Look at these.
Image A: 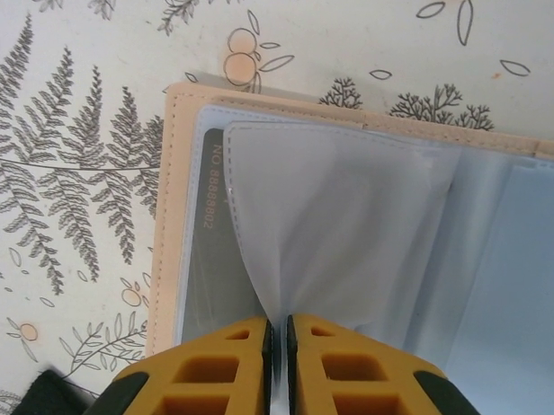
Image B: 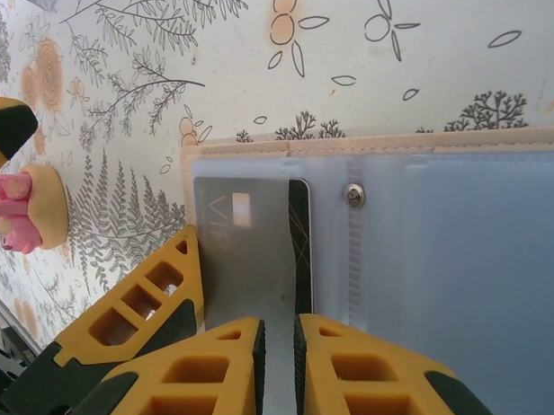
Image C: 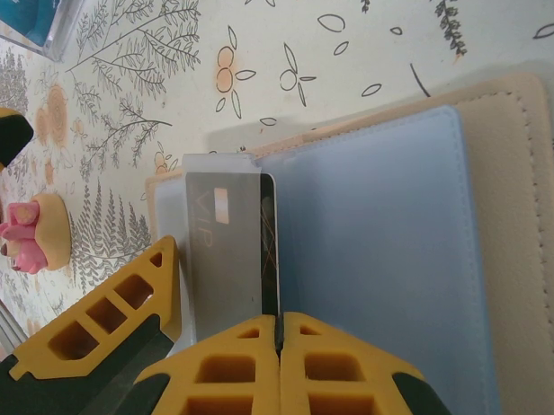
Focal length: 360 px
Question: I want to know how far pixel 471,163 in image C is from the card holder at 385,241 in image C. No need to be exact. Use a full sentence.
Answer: The distance from pixel 471,163 in image C to the card holder at 385,241 in image C is 3 centimetres.

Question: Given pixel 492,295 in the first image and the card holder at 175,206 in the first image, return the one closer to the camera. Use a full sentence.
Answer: Of the card holder at 175,206 in the first image and pixel 492,295 in the first image, the one nearer the lens is pixel 492,295 in the first image.

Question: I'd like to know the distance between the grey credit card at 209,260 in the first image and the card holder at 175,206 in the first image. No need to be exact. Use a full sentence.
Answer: The estimated distance from the card holder at 175,206 in the first image to the grey credit card at 209,260 in the first image is 2 centimetres.

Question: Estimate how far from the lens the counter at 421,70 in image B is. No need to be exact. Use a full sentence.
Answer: By my estimate, the counter at 421,70 in image B is 8 centimetres from the camera.

